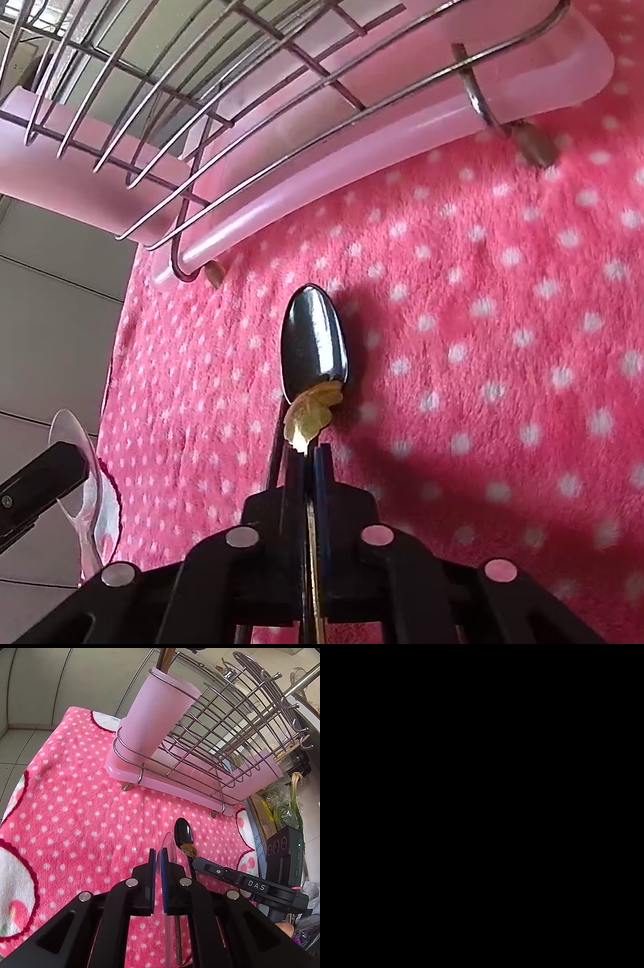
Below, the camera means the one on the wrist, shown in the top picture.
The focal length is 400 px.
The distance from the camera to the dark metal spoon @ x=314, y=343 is 5.9 in.
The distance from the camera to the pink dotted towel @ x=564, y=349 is 3.8 in.
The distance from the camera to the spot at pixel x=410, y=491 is 4.5 in.
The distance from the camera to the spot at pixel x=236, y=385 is 7.5 in.
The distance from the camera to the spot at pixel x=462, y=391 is 4.5 in.
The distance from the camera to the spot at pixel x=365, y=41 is 5.7 in.
